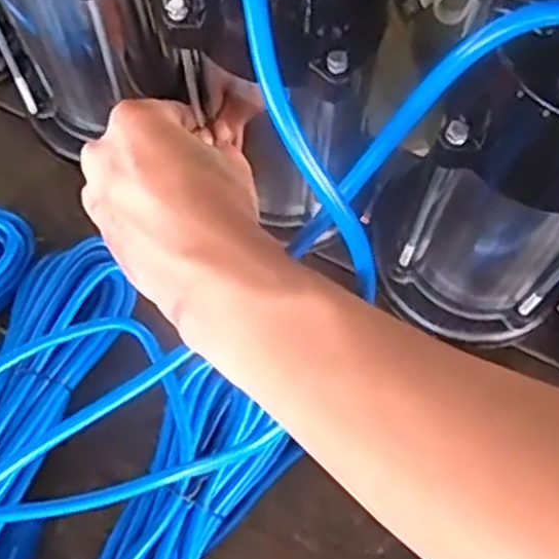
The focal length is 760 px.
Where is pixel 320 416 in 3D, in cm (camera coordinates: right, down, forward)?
(1.3, 4.5, 25.3)

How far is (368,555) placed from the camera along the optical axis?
0.43m

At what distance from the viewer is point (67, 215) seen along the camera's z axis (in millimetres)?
517

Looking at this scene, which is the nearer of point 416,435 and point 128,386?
point 416,435

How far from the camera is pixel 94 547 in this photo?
0.44 m

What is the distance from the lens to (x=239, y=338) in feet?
0.94

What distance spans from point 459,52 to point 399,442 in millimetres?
125

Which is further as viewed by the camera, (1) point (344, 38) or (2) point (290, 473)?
(2) point (290, 473)

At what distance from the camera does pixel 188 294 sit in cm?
30.5

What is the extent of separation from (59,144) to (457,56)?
0.33 meters

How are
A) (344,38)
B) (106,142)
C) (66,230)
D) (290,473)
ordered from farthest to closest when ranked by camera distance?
(66,230) → (290,473) → (106,142) → (344,38)

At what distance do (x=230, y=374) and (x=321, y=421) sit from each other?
0.158 ft

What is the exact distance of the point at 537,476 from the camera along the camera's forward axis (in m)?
0.21

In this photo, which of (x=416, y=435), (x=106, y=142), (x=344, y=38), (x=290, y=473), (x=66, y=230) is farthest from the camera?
(x=66, y=230)

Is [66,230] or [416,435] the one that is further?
[66,230]

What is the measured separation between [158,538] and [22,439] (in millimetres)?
93

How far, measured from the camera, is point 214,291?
29.7cm

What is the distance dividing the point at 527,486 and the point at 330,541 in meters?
0.25

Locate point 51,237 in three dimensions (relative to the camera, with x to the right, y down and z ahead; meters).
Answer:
(-0.154, -0.029, 0.508)

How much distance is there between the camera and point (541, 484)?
204 mm

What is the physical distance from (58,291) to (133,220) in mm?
132

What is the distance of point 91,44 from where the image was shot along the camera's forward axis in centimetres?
43.7

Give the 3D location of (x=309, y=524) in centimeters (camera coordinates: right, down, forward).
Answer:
(1.7, 13.9, 44.0)
